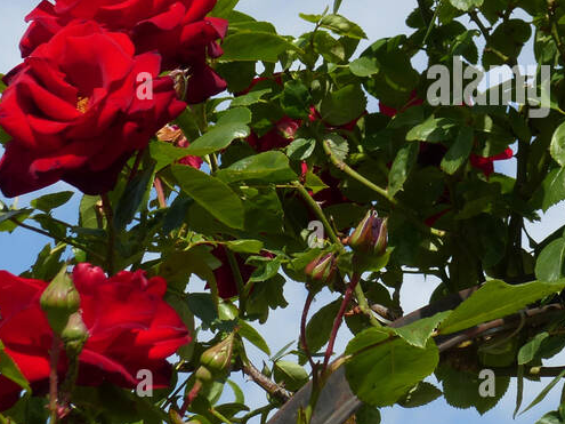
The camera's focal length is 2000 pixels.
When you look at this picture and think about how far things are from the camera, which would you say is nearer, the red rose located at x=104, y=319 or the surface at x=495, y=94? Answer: red rose located at x=104, y=319
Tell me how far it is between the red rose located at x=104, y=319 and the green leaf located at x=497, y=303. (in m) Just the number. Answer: 0.188
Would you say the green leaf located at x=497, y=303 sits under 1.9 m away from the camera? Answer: yes
